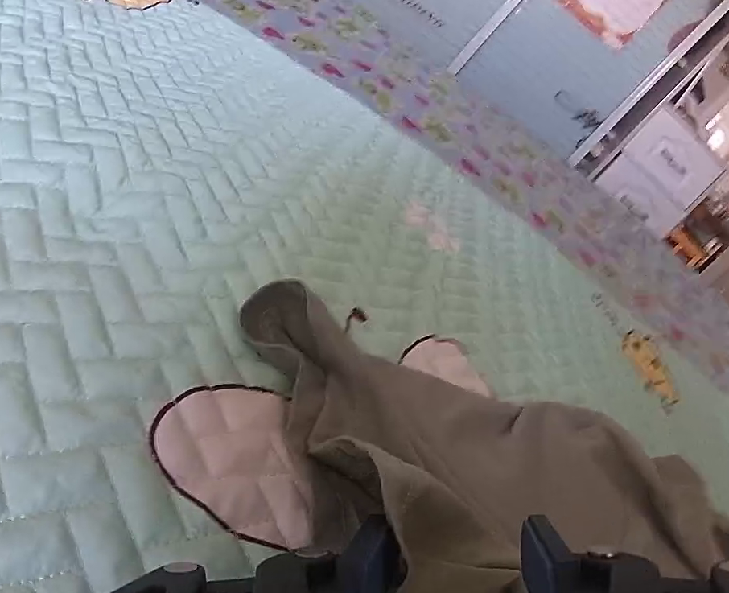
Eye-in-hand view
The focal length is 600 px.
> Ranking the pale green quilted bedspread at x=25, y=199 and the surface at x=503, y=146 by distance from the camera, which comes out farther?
That's the surface at x=503, y=146.
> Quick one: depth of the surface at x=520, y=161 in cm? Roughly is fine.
Looks like 86 centimeters.
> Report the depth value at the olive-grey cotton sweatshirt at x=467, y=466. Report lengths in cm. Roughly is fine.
Roughly 22 centimeters.
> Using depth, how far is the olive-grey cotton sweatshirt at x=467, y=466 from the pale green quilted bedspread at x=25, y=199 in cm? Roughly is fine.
Estimated: 20 centimeters.
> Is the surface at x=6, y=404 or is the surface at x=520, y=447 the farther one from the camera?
The surface at x=520, y=447, it's more distant.
